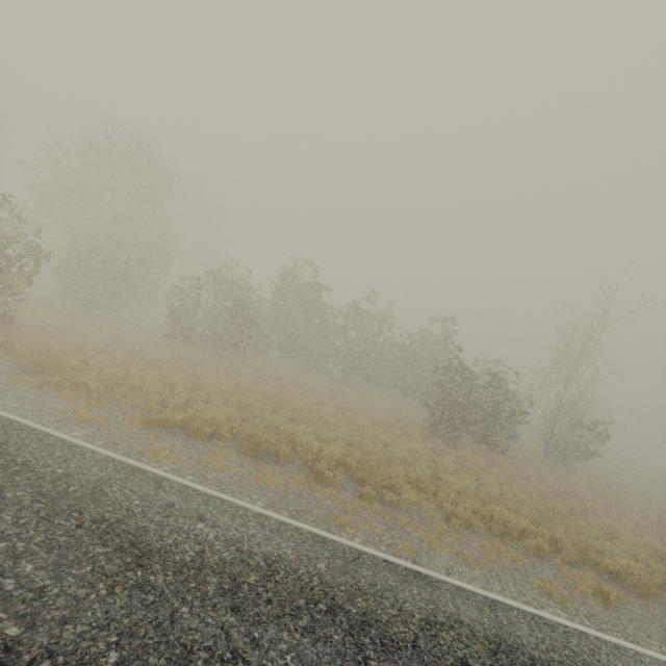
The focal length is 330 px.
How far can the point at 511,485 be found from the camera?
1204cm

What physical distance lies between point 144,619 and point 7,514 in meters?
2.26

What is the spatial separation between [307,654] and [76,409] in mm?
7086

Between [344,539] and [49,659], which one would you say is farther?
[344,539]

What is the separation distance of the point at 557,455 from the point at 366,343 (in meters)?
13.2

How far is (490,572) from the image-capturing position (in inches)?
266

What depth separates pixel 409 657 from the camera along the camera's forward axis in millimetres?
3949

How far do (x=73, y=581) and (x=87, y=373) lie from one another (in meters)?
8.06

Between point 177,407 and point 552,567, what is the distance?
10.3 metres

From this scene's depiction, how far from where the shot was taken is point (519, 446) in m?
22.8

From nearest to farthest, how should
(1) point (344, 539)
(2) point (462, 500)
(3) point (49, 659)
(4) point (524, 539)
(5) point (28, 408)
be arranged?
(3) point (49, 659)
(1) point (344, 539)
(5) point (28, 408)
(4) point (524, 539)
(2) point (462, 500)

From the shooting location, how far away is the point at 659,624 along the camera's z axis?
6.93 m

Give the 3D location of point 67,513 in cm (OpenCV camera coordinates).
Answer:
(-349, 237, 437)

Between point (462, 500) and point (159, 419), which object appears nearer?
point (159, 419)

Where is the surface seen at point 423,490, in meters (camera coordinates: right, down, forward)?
(2.67, 4.67, 9.87)

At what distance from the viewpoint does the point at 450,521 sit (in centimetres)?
842

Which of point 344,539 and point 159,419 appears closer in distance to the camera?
point 344,539

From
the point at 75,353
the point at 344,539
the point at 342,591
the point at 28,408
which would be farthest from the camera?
the point at 75,353

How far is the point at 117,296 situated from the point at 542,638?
846 inches

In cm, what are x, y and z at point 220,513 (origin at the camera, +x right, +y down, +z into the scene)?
(-186, 297, 548)

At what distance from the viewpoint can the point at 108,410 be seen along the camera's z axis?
8195 mm

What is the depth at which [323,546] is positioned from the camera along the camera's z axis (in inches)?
218

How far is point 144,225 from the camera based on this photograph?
23250mm
